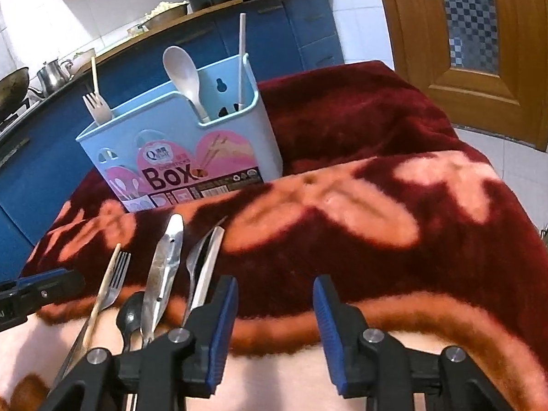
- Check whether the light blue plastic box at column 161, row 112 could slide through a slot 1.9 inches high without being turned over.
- no
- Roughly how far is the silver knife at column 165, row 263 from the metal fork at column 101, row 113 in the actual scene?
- 8 inches
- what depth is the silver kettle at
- 28 inches
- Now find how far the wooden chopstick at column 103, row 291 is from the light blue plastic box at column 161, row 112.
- 6 inches
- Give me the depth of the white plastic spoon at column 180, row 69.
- 9 inches
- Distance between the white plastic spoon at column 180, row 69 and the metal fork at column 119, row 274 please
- 8 inches
